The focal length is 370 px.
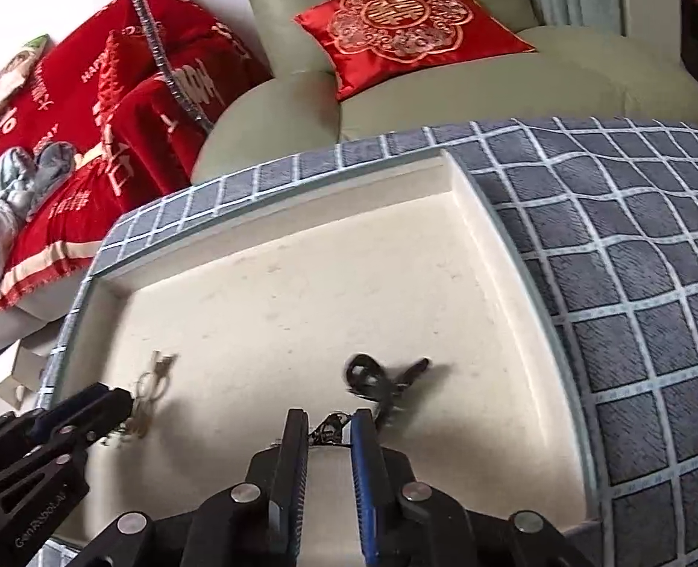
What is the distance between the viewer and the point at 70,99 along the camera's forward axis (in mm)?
1016

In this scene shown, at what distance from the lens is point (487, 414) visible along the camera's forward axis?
0.469ft

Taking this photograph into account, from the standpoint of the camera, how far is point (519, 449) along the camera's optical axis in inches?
5.10

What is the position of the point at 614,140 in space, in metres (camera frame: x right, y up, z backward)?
(0.219, 0.125, -0.232)

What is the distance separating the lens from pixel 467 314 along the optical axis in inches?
6.94

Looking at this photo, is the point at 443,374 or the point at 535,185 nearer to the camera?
the point at 443,374

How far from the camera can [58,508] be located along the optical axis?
86 mm

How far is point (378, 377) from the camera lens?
150 mm

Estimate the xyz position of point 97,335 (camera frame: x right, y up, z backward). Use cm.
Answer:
(-19.7, -3.6, -24.2)

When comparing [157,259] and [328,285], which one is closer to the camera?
[328,285]

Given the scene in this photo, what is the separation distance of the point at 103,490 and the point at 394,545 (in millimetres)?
203

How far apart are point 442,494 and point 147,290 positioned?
0.271 meters

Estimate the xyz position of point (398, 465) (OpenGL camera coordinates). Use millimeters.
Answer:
(14, -47, -89)

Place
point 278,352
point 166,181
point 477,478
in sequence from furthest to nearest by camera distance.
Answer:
point 166,181 → point 278,352 → point 477,478

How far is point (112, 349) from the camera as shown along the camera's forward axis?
0.780 ft

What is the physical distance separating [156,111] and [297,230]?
2.038ft

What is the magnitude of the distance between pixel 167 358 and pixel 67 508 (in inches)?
5.00

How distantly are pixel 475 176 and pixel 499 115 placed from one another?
0.312m

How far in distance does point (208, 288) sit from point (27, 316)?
137.1cm

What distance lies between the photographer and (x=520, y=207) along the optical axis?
21.2cm

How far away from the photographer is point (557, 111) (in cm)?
43.8

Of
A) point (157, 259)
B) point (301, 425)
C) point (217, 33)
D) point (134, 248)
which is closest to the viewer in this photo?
point (301, 425)

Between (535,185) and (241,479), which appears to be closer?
(241,479)
